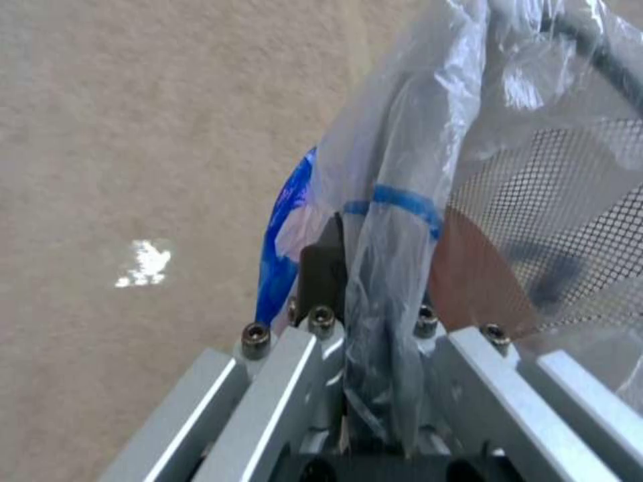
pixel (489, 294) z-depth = 8 in
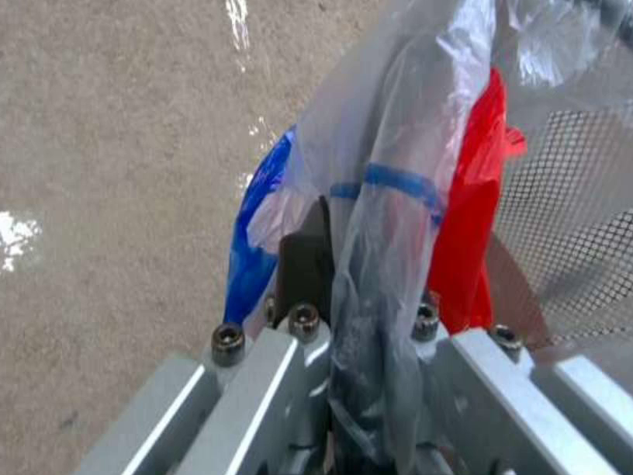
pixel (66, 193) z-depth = 14 in
